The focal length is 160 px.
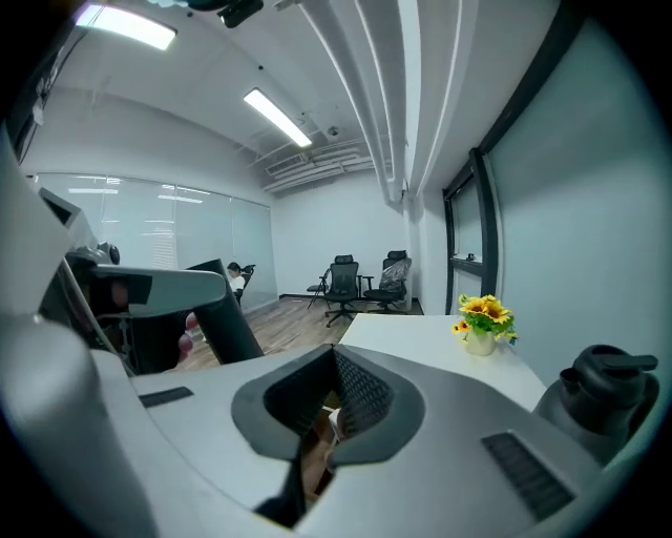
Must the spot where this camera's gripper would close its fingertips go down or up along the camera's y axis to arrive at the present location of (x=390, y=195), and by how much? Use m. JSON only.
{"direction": "up", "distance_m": 1.343}

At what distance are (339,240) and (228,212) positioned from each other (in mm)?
2345

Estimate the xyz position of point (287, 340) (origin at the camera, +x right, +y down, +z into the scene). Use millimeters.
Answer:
(-651, 988, 1988)

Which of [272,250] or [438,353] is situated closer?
[438,353]

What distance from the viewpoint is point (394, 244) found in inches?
117.94

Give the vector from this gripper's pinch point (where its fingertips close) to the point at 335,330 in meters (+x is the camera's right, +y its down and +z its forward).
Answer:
(0.009, 0.853, 2.102)

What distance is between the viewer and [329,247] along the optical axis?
3445mm

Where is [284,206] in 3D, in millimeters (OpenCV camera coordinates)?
(-1285, -1542, 3728)

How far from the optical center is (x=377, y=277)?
318.2cm

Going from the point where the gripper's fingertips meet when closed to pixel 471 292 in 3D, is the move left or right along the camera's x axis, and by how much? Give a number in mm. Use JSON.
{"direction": "right", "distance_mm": 1368}

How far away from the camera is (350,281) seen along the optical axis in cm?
275.2

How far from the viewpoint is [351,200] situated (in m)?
3.177

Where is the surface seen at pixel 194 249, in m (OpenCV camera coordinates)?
(-2.313, -0.303, 2.103)

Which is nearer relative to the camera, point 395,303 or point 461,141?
point 461,141

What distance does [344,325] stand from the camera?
7.743 feet

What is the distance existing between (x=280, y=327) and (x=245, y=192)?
2889 millimetres

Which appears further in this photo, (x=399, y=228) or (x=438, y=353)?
(x=399, y=228)

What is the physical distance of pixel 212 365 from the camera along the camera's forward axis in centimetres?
139.1

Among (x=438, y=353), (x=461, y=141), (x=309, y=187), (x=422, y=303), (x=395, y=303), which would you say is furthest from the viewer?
(x=309, y=187)

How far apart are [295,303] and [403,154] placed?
341.2 cm

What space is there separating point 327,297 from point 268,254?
213.5 centimetres

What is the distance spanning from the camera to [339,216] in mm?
3297

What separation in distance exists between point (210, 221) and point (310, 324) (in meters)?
2.534

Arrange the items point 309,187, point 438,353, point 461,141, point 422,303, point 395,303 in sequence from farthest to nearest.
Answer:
point 309,187, point 395,303, point 422,303, point 461,141, point 438,353

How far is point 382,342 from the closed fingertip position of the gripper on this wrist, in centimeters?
49.8

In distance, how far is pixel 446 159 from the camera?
3.168ft

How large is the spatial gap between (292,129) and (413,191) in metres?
2.017
